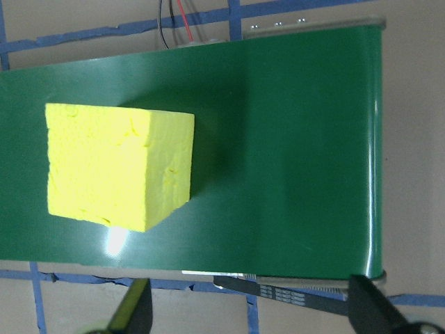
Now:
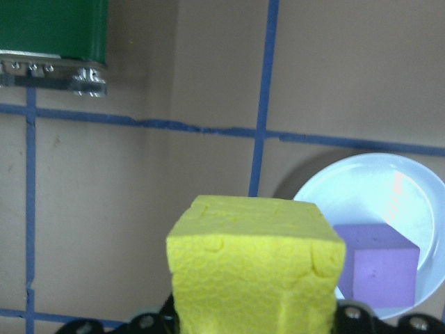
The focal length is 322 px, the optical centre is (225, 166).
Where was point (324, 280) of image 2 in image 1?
moved
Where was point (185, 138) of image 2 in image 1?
out of view
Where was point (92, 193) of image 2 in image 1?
out of view
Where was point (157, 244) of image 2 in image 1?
out of view
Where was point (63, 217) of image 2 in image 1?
out of view
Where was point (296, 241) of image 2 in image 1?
moved
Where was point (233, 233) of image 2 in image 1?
moved
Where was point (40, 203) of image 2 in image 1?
out of view
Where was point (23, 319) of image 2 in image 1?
out of view
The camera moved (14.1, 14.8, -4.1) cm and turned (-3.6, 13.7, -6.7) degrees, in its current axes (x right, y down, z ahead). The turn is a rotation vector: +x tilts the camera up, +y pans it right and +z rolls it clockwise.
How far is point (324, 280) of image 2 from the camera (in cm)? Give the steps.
In image 1: it moved, so can't triangulate
Estimated depth ≈ 11.3 cm
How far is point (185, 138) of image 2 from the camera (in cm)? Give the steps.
In image 1: out of view, so can't triangulate
Estimated depth ≈ 33.5 cm
